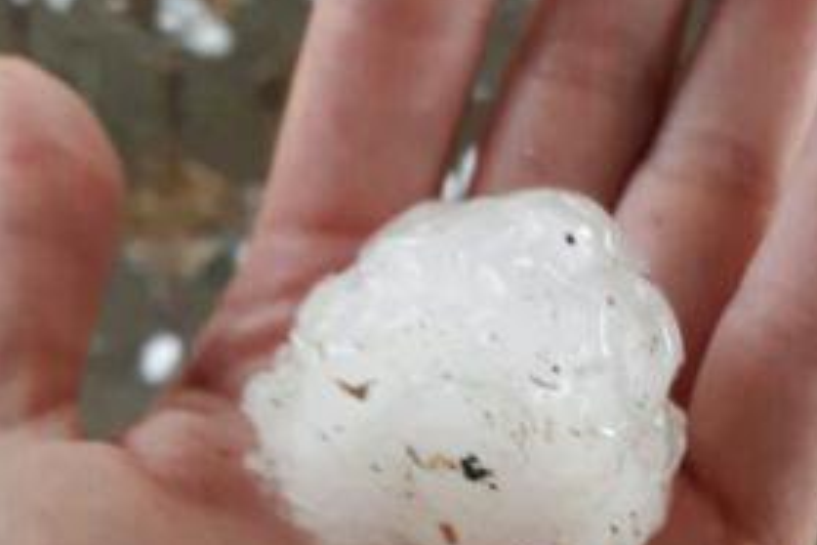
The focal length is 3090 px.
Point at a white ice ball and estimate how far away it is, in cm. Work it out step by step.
Position in the image: (481, 394)
Opposite edges: (253, 458), (680, 347)
Span in pixels = √((680 − 253)² + (458 − 347)²) = 441 px
True span ≈ 4.8 cm
Depth = focal length × true span / span in pixels = 3090 × 4.8 / 441 = 33.6 cm
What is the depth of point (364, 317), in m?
0.341
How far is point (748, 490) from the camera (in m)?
0.357
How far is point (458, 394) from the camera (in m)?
0.334
